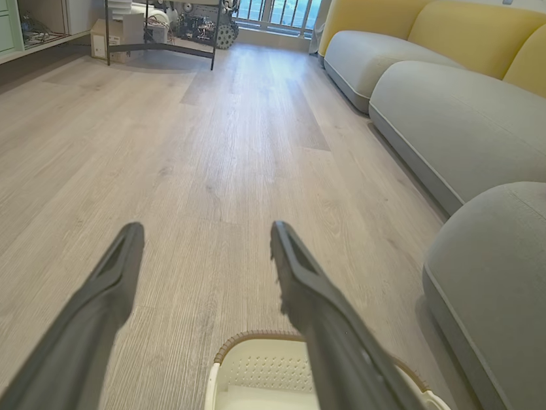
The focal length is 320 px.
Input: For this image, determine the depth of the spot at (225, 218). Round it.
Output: 0.9 m.
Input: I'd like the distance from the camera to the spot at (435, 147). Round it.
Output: 1.2 m.
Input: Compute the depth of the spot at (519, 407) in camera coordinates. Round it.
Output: 0.5 m.
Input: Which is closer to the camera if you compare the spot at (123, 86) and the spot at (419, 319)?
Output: The spot at (419, 319).
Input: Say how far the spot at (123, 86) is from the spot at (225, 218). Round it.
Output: 1.2 m.
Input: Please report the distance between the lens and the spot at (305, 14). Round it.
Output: 3.5 m.
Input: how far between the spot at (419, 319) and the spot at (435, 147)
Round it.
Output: 0.7 m.
